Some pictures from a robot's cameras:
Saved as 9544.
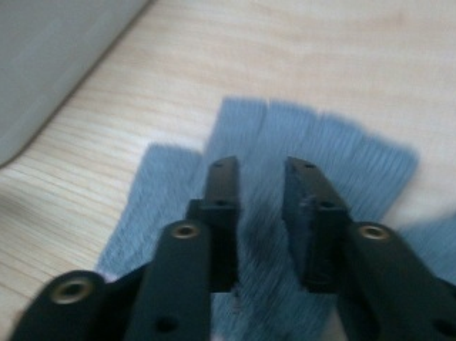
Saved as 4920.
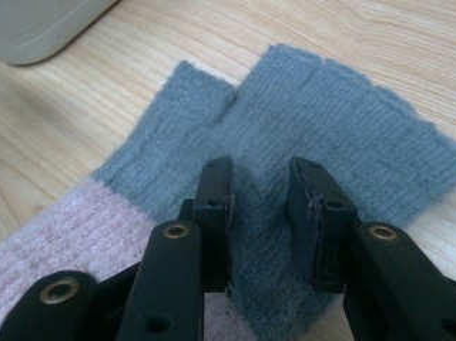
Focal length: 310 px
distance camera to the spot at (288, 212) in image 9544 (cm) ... 9.6
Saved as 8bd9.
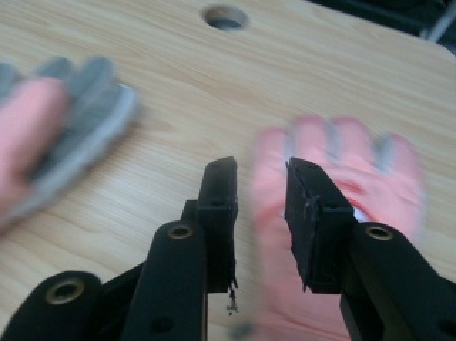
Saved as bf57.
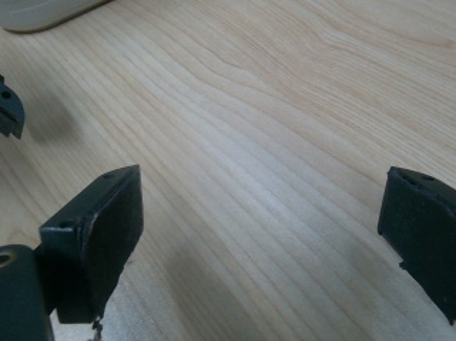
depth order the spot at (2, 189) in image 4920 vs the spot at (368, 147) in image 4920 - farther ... spot at (2, 189) in image 4920
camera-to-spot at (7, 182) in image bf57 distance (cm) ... 13.7
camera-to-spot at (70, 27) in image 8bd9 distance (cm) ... 29.6
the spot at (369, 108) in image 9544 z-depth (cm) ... 15.1
